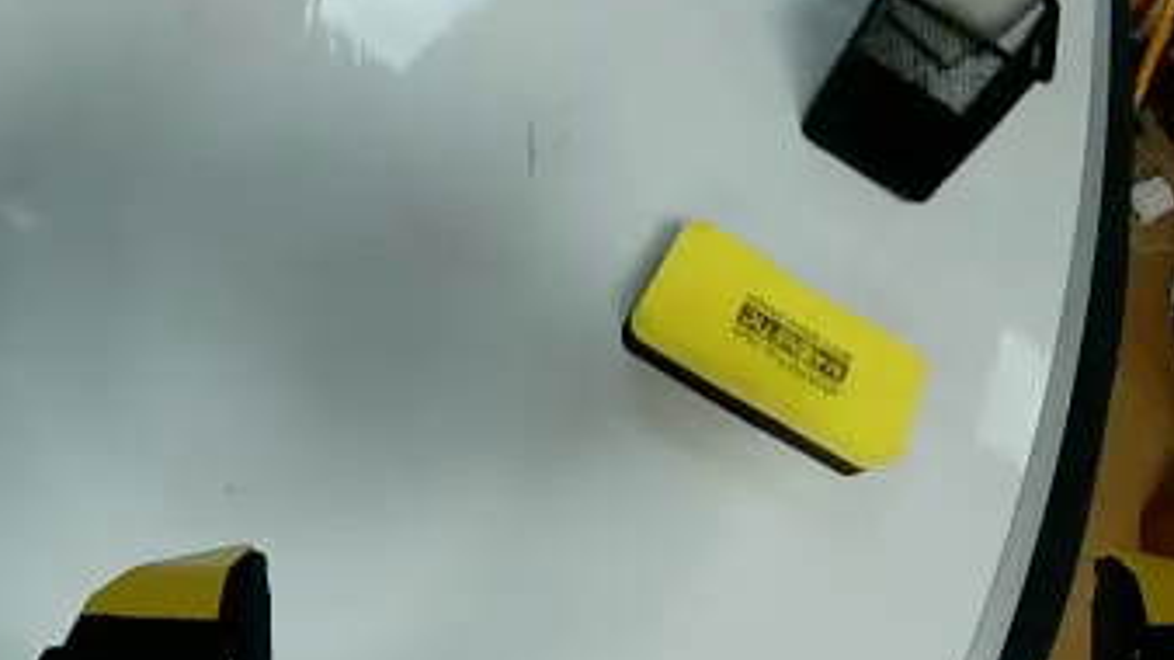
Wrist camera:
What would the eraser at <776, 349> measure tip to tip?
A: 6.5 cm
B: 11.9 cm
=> B: 11.9 cm
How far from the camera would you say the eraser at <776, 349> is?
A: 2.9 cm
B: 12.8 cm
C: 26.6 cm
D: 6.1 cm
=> C: 26.6 cm
